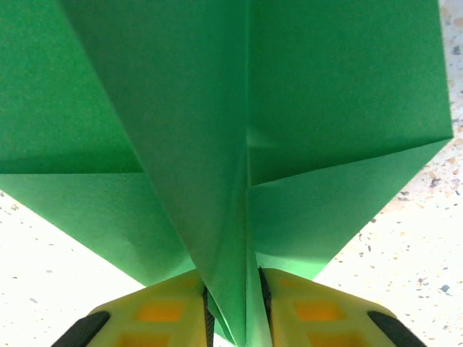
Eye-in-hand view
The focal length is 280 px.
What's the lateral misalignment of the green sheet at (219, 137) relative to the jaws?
4mm to the left

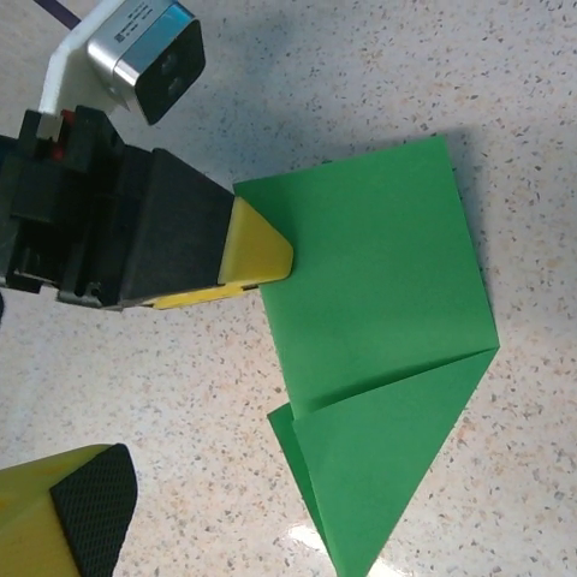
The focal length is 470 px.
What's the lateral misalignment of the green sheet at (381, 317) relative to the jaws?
11mm to the right

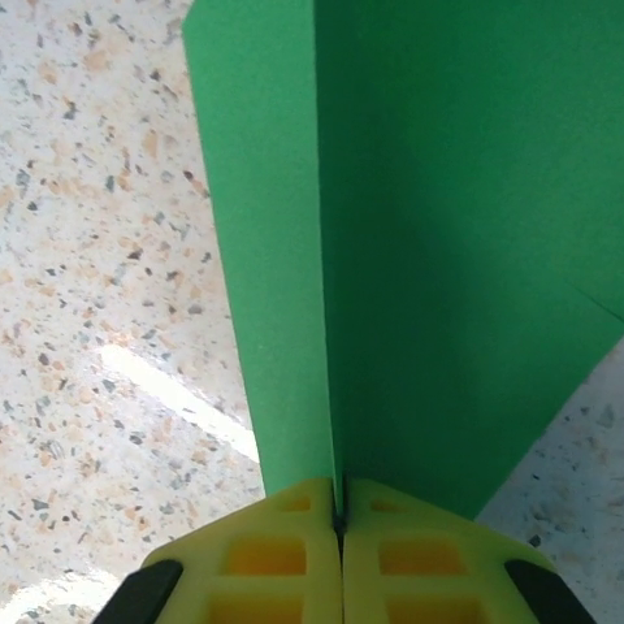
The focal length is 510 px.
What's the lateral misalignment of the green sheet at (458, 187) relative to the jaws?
20mm to the right

